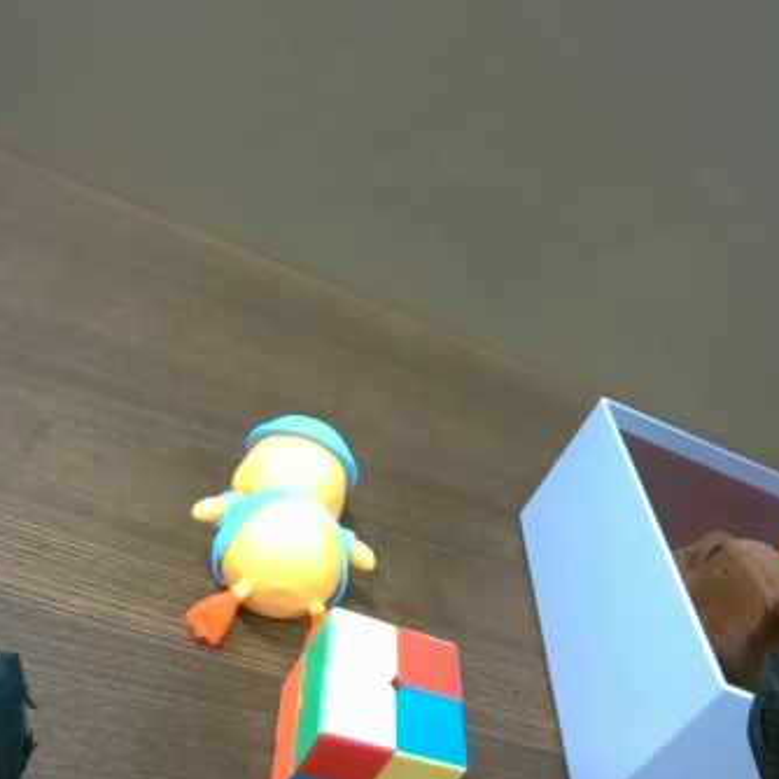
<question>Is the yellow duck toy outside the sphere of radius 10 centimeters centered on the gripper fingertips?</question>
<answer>yes</answer>
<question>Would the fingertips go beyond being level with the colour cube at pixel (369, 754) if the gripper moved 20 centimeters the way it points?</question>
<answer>yes</answer>
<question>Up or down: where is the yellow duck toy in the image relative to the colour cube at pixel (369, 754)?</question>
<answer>up</answer>
